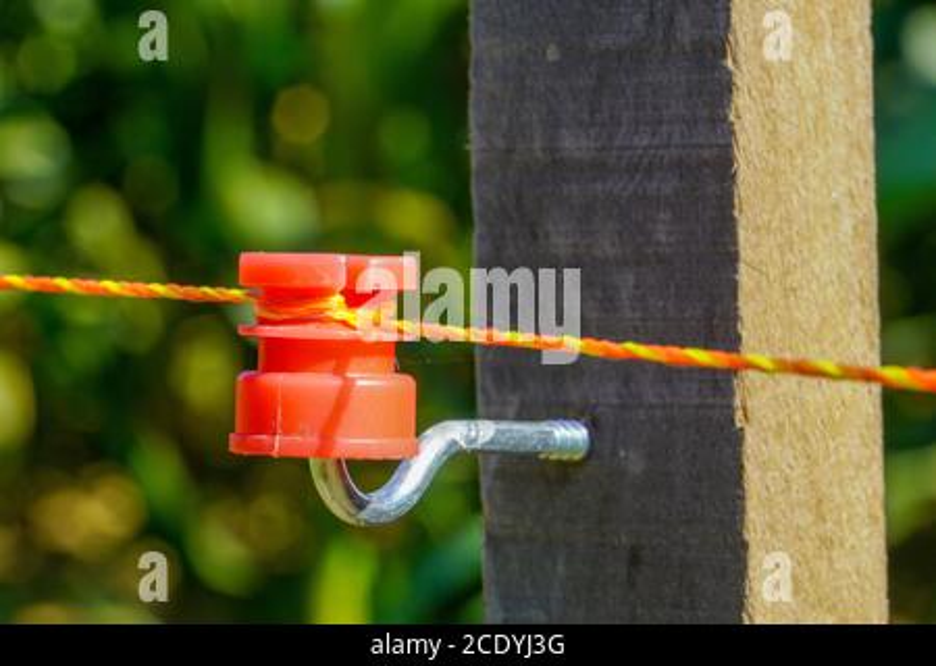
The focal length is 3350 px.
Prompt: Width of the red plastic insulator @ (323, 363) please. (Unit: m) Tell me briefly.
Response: Around 0.040 m across.

